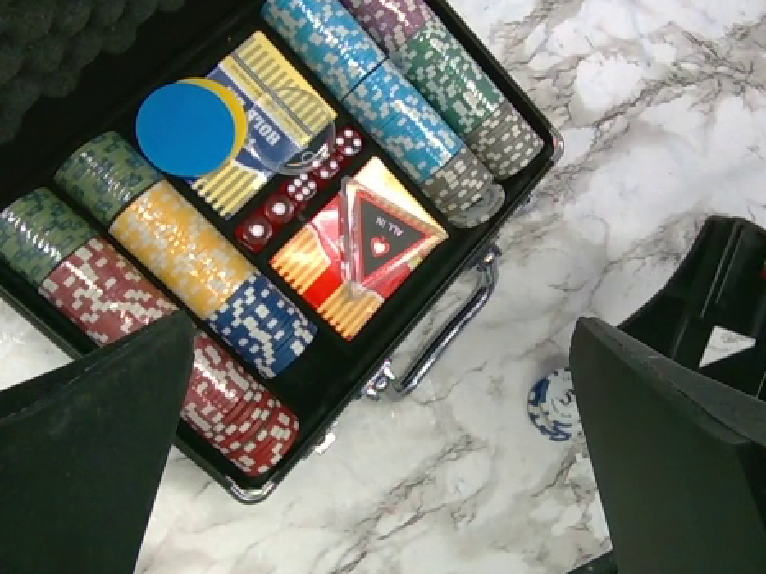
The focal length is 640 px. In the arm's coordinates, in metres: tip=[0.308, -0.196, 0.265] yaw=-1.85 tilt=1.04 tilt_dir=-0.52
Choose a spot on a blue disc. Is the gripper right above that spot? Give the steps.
Blue disc: at (191, 127)
Going straight down, the gripper lands at: (249, 331)
Offset right in the image: about -0.033 m
Offset up in the image: about 0.108 m
Image right, in the arm's axes = (cos(yaw), sin(yaw)) = (cos(-1.85), sin(-1.85)) = (-0.276, -0.961)
Image up, in the arm's axes = (-sin(yaw), cos(yaw)) = (0.961, -0.276)
Move = offset right * image right + offset up * image up = -0.033 * (-0.276, -0.961) + 0.108 * (0.961, -0.276) = (0.113, 0.002) m
Target = tip + move = (0.308, -0.196) + (0.113, 0.002) = (0.421, -0.194) m
Length of the move = sqrt(0.113^2 + 0.002^2) = 0.113 m
Lined up (within 0.02 m)? 0.113 >= 0.02, so no
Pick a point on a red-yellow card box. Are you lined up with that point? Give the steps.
Red-yellow card box: at (327, 281)
Going straight down, the gripper lands at: (249, 331)
Offset right in the image: about 0.045 m
Offset up in the image: about 0.029 m
Image right, in the arm's axes = (cos(yaw), sin(yaw)) = (cos(-1.85), sin(-1.85)) = (-0.276, -0.961)
Image up, in the arm's axes = (-sin(yaw), cos(yaw)) = (0.961, -0.276)
Move = offset right * image right + offset up * image up = 0.045 * (-0.276, -0.961) + 0.029 * (0.961, -0.276) = (0.015, -0.051) m
Target = tip + move = (0.308, -0.196) + (0.015, -0.051) = (0.323, -0.247) m
Length of the move = sqrt(0.015^2 + (-0.051)^2) = 0.053 m
Lined up (within 0.02 m)? 0.053 >= 0.02, so no
